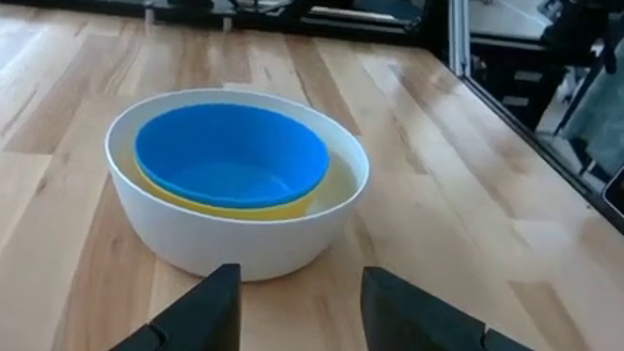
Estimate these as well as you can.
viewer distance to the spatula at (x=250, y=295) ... no spatula visible
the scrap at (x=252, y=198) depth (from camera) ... scrap not visible
